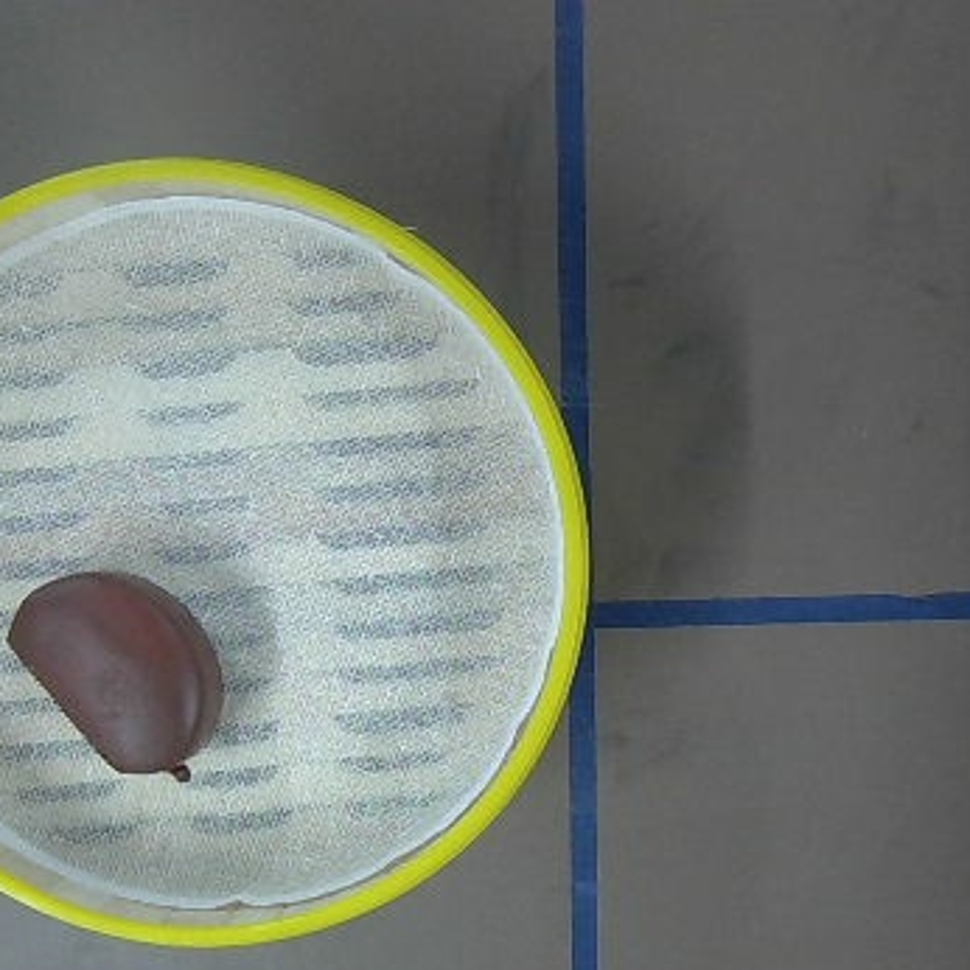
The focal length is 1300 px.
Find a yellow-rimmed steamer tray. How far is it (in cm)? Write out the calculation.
Position in the image: (192, 377)
Opposite edges: (187, 161), (187, 943)
Span in the image = 943 - 161 = 782 px
Physical span ≈ 22.7 cm
Depth = focal length * physical span / span in the image = 1300 * 22.7 / 782 = 37.7 cm
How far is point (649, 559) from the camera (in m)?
0.48
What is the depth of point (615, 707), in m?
0.48
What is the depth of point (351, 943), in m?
0.49
